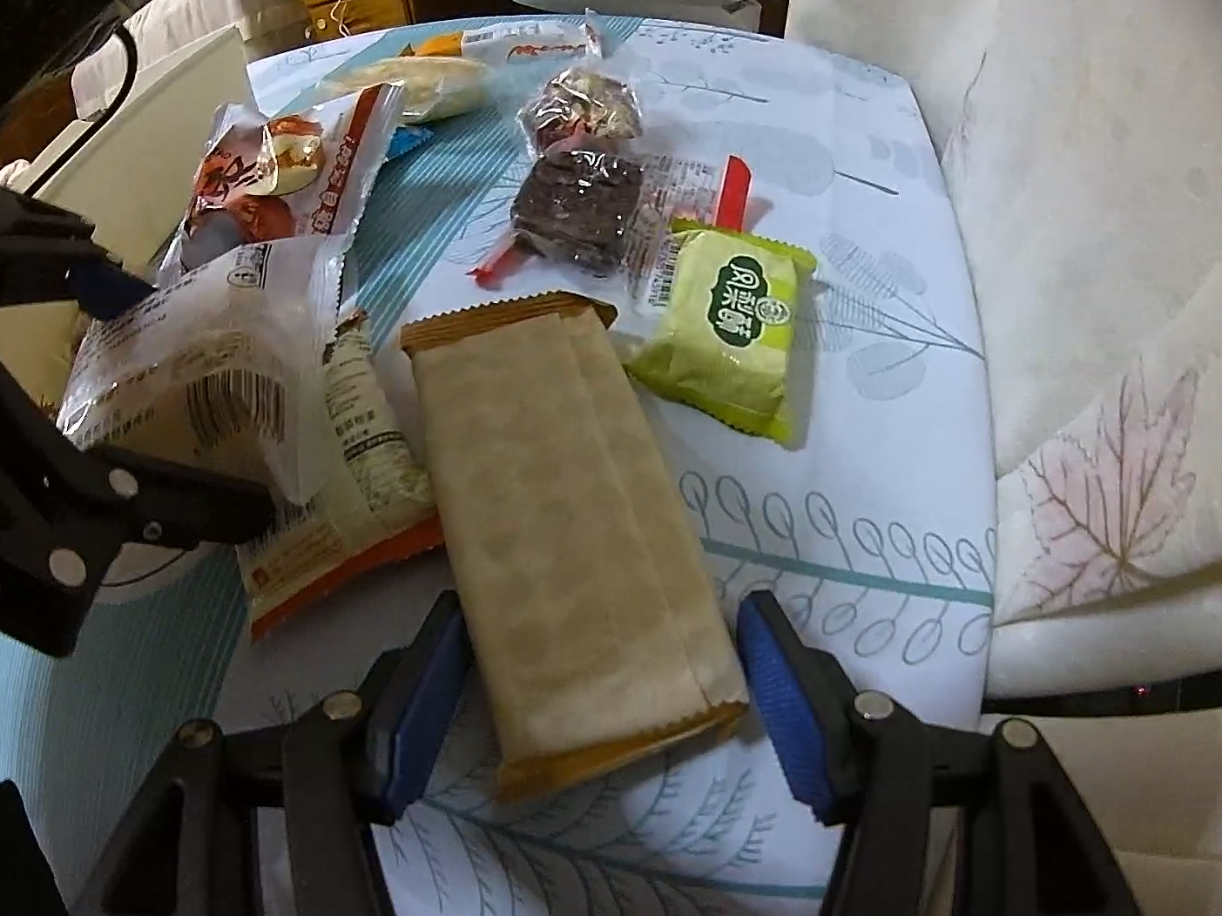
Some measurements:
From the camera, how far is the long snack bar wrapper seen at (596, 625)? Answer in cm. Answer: Estimated at 10.5 centimeters.
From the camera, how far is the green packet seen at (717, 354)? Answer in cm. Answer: Estimated at 13.5 centimeters.
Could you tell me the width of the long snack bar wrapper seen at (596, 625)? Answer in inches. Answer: Looks like 2.1 inches.
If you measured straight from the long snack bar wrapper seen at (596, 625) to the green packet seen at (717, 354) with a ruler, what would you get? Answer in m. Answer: 0.075 meters or so.
